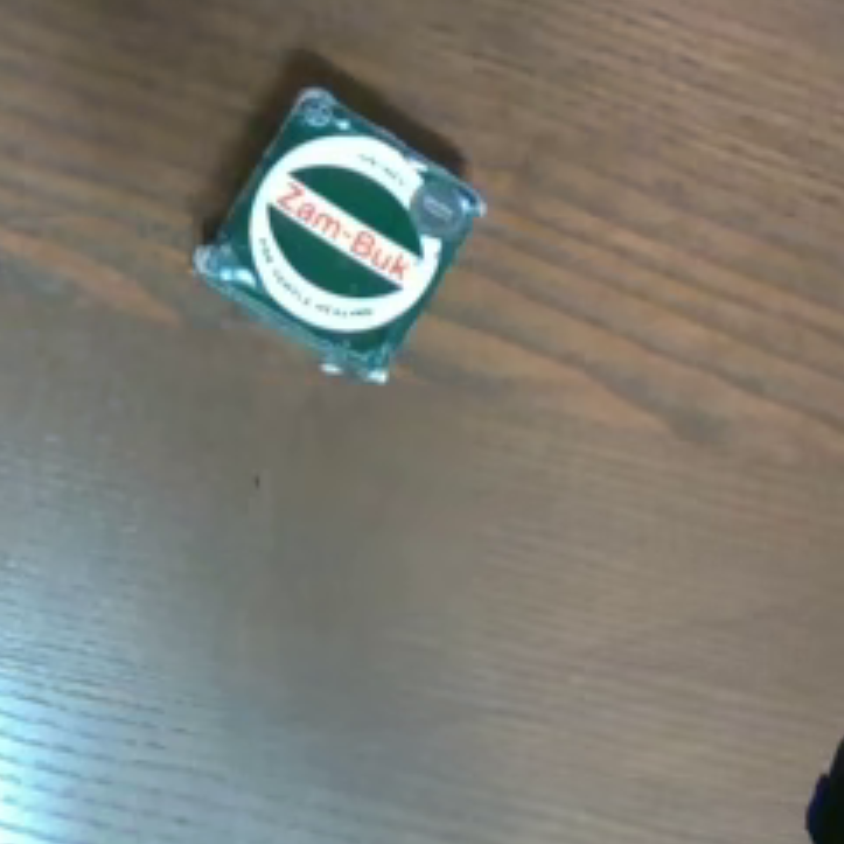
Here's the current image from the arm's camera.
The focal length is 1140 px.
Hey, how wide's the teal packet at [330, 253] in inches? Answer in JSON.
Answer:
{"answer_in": 2.4}
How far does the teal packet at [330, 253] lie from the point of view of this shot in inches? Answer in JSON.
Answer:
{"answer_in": 12.7}
